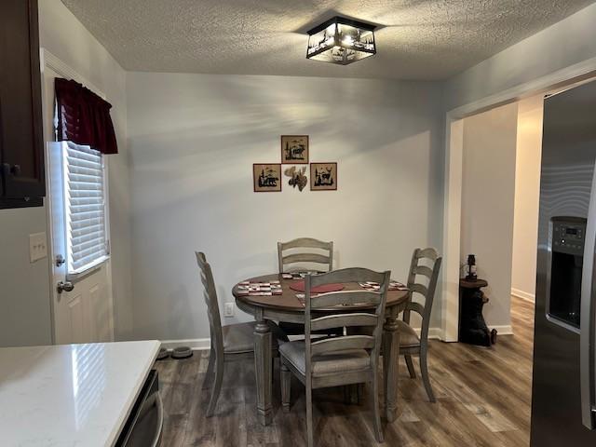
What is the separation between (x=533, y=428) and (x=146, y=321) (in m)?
3.07

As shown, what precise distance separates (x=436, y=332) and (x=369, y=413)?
1671 mm

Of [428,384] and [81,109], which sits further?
[428,384]

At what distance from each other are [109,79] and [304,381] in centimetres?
256

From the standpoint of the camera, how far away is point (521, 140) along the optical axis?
18.3 ft

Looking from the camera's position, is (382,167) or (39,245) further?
(382,167)

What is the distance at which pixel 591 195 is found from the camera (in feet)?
3.99

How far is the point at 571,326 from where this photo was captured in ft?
4.83

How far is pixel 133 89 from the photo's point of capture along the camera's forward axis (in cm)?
357

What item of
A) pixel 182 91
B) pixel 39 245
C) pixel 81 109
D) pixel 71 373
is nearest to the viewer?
pixel 71 373

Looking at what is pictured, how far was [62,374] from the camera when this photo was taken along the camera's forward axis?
3.99ft

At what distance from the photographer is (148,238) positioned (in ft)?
12.1

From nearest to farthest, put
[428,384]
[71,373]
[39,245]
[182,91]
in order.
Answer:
[71,373] → [39,245] → [428,384] → [182,91]

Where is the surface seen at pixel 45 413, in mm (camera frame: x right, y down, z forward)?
(-610, 457, 1003)

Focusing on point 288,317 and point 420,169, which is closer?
point 288,317

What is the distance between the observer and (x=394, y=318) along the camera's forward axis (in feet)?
8.38

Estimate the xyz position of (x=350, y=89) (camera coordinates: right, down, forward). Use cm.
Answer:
(49, -123, 384)

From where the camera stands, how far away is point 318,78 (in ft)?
12.4

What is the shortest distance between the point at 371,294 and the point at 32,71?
5.80ft

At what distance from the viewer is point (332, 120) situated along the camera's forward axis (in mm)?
3834

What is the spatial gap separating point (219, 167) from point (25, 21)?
245cm

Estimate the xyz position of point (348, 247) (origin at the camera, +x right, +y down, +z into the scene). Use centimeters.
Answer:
(48, 22, 394)

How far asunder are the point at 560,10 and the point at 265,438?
9.81 feet
